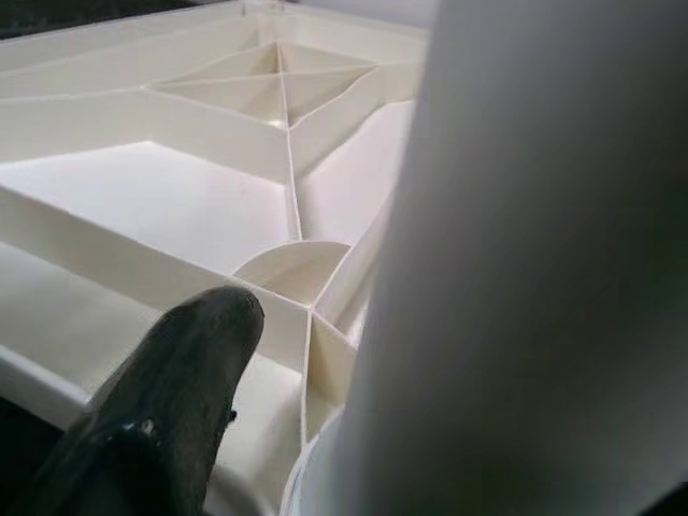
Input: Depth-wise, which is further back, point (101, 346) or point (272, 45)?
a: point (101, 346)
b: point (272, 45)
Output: b
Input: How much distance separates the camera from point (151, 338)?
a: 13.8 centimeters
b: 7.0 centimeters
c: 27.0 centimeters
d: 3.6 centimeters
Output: b
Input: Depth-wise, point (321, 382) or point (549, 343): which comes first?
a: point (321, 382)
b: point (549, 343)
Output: b
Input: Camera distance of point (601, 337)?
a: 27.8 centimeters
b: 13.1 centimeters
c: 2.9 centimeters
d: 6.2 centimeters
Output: d
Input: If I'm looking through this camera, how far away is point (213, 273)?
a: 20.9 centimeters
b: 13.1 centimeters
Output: b
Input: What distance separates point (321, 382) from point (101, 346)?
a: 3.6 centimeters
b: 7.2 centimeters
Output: b
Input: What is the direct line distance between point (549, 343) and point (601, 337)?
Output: 0.7 centimeters
